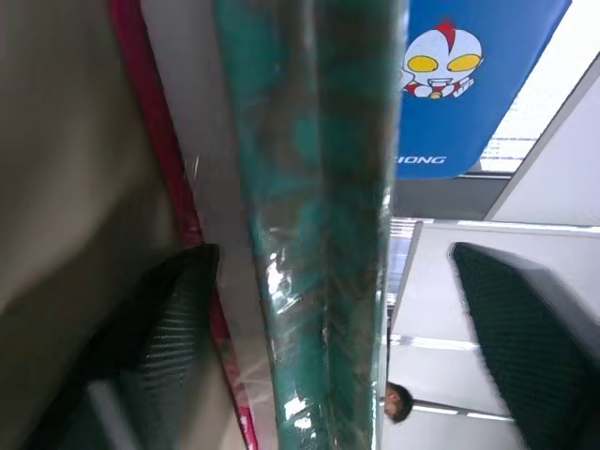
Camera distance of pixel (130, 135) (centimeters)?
7.9
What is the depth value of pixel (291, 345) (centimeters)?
8.9
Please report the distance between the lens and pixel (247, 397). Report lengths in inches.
5.6
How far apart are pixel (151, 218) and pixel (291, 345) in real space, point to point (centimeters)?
4.6
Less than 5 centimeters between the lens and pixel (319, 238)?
No
